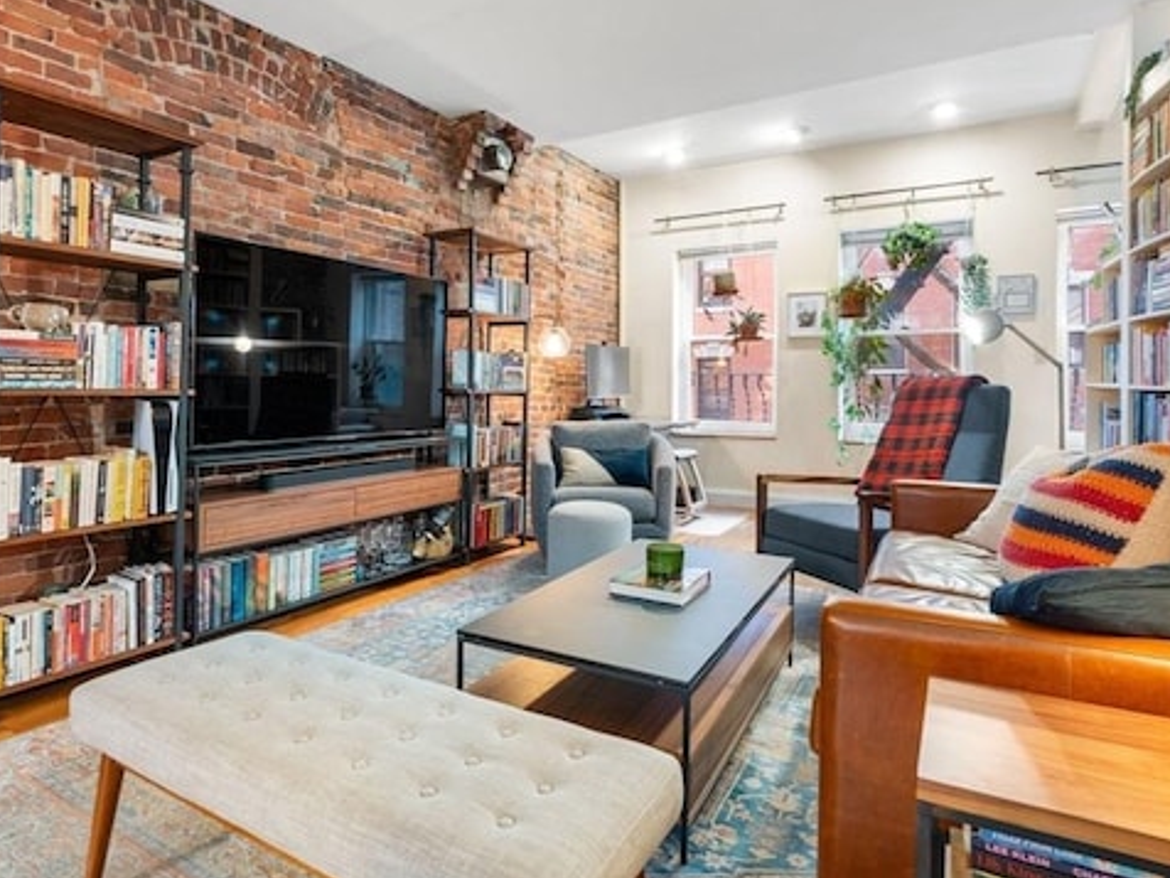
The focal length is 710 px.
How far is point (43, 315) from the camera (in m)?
2.289
